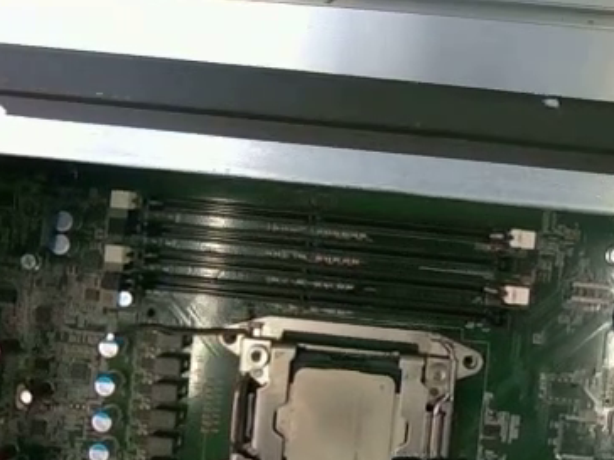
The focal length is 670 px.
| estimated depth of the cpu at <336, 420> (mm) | 257 |
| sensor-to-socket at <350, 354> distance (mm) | 261 |
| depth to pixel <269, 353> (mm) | 263 |
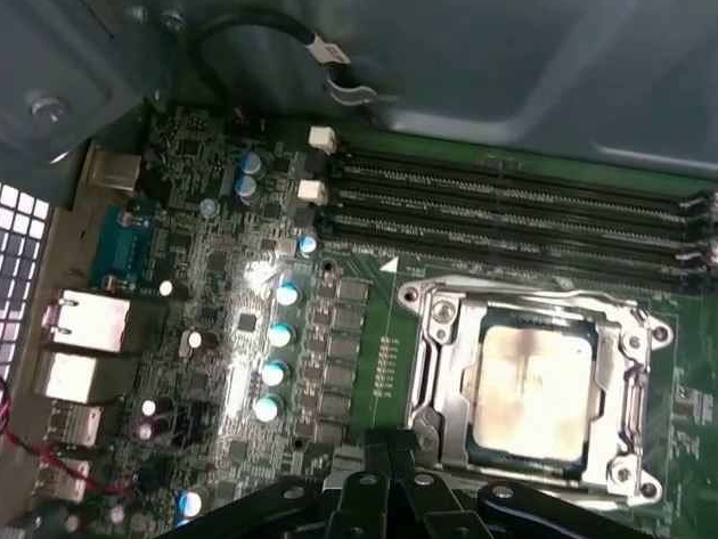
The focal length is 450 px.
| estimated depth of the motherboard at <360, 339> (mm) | 168 |
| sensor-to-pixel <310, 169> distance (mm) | 163 |
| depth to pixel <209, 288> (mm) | 174 |
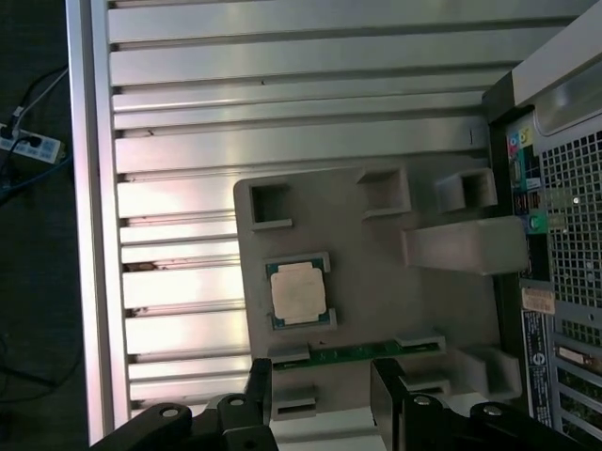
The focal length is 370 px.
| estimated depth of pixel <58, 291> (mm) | 1113 |
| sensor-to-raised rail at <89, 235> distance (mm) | 323 |
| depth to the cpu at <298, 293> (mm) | 306 |
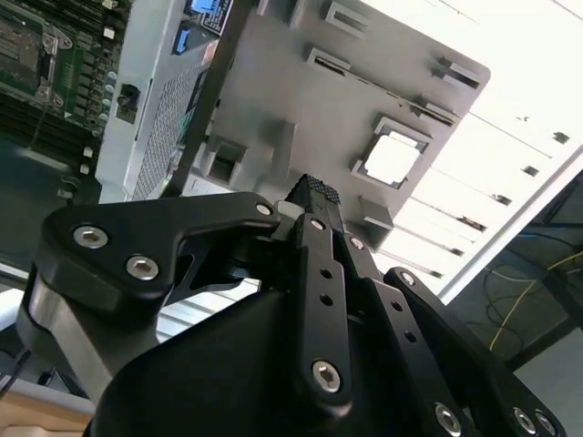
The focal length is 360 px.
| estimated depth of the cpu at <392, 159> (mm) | 349 |
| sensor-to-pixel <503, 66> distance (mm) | 321 |
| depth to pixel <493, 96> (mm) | 335 |
